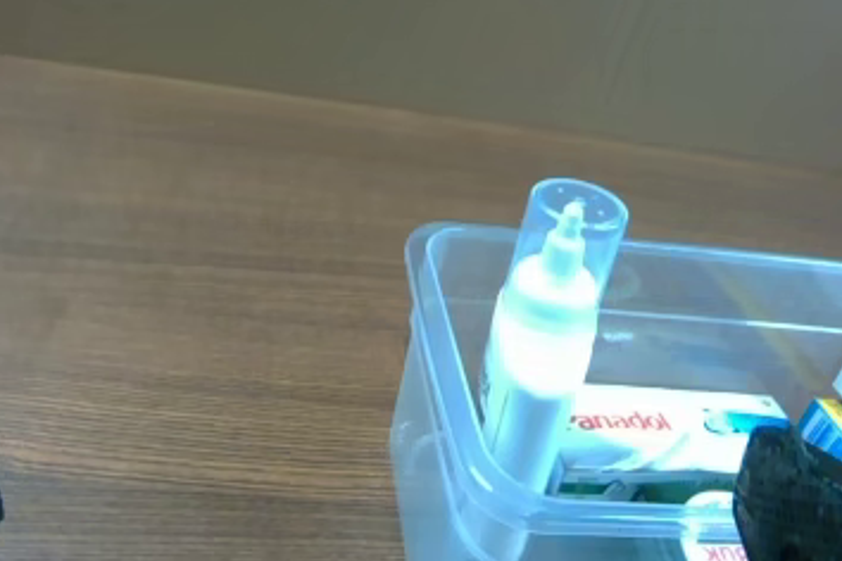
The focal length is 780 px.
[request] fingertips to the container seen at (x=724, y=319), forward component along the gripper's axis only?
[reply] Approx. 8.3 in.
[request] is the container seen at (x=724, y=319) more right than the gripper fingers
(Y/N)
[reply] Y.
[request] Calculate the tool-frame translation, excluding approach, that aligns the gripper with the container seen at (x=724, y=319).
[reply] Right by 6.2 in, down by 5.0 in.
